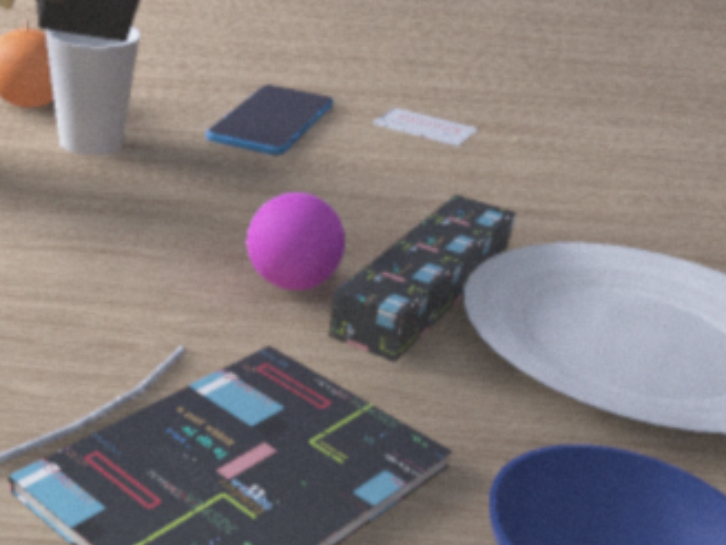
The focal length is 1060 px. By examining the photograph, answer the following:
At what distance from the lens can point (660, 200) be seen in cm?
97.1

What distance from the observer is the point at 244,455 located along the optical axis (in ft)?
1.837

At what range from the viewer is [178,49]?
1186 mm

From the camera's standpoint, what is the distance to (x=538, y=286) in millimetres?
784

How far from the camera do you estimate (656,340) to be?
0.749 metres

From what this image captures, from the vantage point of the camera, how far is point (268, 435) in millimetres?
579

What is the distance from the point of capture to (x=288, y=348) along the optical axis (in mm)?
679

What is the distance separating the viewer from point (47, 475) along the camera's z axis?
51.8 centimetres
